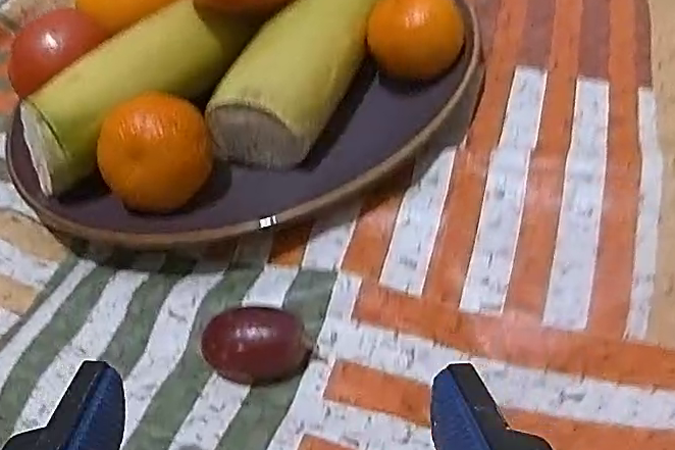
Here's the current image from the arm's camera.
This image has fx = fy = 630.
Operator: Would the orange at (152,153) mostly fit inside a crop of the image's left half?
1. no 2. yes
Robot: 2
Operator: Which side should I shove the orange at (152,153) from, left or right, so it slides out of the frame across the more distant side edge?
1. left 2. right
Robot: 1
